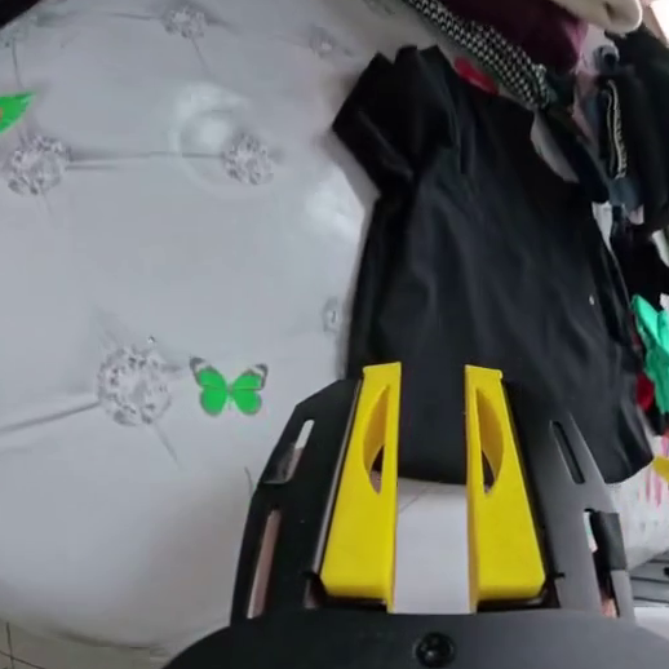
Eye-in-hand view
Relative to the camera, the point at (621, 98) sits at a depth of 31.2 centimetres.
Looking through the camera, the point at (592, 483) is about 6.4 centimetres away.
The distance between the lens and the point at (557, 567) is 4.9 centimetres.
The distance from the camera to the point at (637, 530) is 40.6 centimetres.
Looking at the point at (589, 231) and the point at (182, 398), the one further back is the point at (589, 231).
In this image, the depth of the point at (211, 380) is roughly 15.1 centimetres.
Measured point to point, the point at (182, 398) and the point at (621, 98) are 55.9 centimetres apart.
